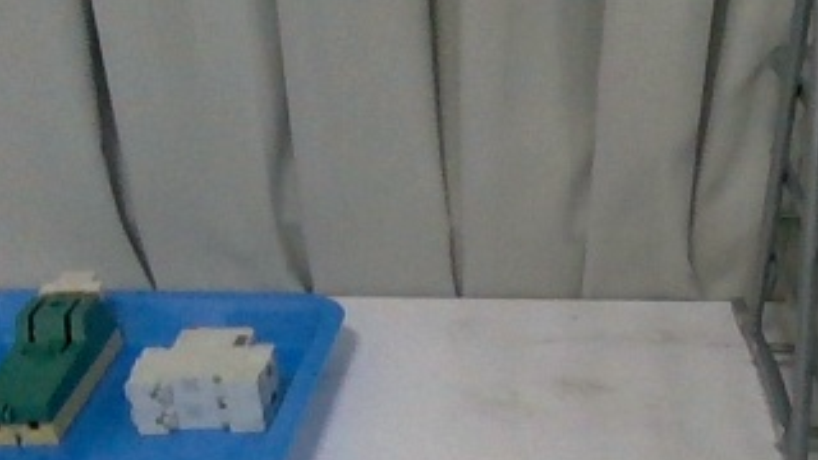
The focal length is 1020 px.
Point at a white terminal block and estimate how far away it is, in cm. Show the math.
Pixel: (200, 384)
Endpoints: (126, 383), (279, 379)
Apparent size = √((279 − 126)² + (383 − 379)²) = 153 px
Actual size ≈ 8.7 cm
Depth = focal length × actual size / apparent size = 1020 × 8.7 / 153 = 58.0 cm
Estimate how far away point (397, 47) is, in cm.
64.8
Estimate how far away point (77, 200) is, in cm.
70.7
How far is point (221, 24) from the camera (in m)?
0.639
